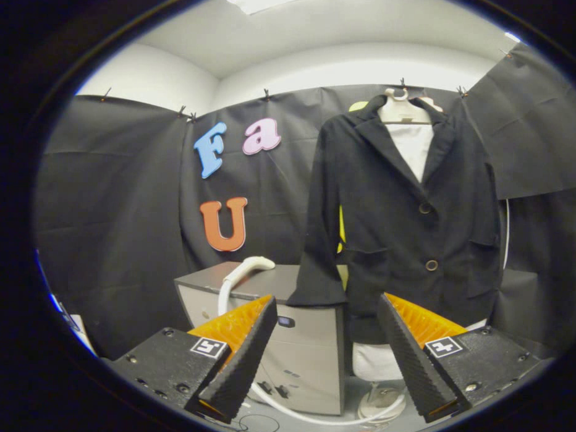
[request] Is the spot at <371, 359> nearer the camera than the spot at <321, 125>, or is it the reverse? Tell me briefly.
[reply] The spot at <371, 359> is closer.
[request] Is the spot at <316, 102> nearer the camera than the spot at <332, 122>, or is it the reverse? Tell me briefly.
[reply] The spot at <332, 122> is closer.
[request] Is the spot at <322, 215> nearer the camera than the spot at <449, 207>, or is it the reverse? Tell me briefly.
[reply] The spot at <449, 207> is closer.
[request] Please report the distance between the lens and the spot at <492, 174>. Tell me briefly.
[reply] 0.257 meters.
